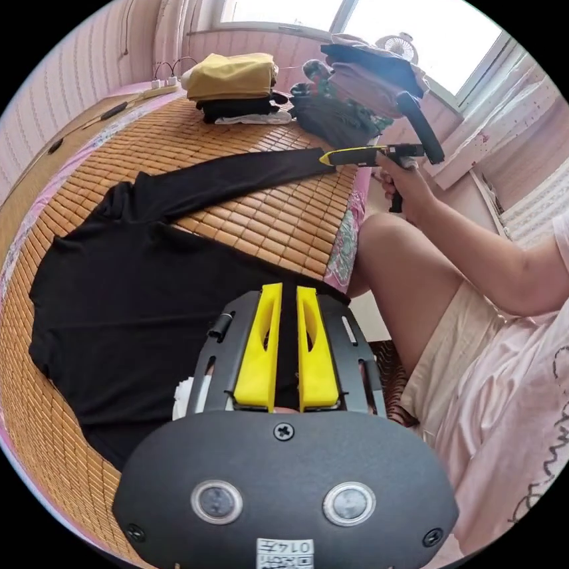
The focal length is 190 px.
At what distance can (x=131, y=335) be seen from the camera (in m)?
0.241

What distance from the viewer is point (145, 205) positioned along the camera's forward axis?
1.034 ft

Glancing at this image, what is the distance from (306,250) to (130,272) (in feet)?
1.107

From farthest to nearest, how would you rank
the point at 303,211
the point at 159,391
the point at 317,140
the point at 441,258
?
the point at 317,140 → the point at 303,211 → the point at 441,258 → the point at 159,391

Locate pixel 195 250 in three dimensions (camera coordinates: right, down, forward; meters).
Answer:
(-0.157, -0.060, 0.308)

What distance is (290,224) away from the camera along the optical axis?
37.6 cm

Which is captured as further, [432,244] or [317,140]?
[317,140]

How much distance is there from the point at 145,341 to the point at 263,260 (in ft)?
0.801

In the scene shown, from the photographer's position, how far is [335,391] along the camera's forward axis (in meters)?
0.062

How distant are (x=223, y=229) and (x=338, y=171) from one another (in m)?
0.376

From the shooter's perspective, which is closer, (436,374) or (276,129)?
(436,374)

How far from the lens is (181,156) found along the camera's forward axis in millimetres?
392

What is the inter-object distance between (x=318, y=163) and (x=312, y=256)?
0.297 metres

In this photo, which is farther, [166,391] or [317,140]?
[317,140]

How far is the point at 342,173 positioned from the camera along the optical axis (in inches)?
18.52

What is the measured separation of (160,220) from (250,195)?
0.195 m

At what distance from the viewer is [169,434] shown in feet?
0.133

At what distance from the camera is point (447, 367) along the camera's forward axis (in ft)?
0.727

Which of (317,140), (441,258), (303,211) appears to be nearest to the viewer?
(441,258)

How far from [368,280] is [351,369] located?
0.410 metres

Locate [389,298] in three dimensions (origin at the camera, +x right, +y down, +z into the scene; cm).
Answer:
(22.2, 3.0, 35.7)

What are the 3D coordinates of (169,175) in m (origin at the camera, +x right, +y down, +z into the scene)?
(-0.280, -0.264, 0.360)

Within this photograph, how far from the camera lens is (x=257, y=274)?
1.042 ft
